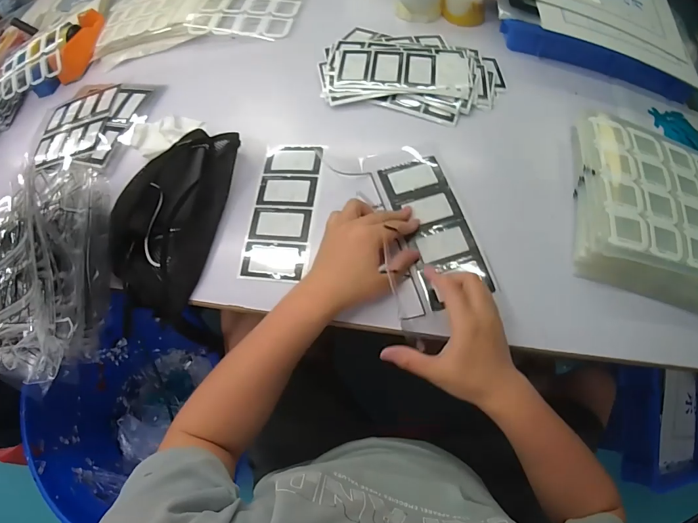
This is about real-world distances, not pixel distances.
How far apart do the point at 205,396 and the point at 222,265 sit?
182 millimetres

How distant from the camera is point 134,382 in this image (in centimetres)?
102.0

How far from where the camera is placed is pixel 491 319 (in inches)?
16.09

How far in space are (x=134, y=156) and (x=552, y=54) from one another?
774mm

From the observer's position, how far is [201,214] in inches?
21.28

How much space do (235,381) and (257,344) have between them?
4.7 centimetres

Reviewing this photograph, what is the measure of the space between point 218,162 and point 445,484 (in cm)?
50.7

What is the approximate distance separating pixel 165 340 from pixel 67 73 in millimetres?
829

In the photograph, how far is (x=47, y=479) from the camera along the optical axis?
0.610m

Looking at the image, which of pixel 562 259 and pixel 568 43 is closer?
pixel 562 259

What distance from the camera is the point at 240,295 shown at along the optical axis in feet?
1.646

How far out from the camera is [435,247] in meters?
0.504

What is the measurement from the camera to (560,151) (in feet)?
1.799

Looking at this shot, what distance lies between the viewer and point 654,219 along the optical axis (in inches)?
17.03

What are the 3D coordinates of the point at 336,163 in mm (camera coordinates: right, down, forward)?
(-17, -139, 561)

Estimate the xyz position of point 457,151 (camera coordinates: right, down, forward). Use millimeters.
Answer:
(157, -160, 556)

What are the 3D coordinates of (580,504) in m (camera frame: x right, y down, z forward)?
(0.282, 0.273, 0.353)

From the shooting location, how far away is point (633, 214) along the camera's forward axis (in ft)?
1.433

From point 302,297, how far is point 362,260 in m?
0.077
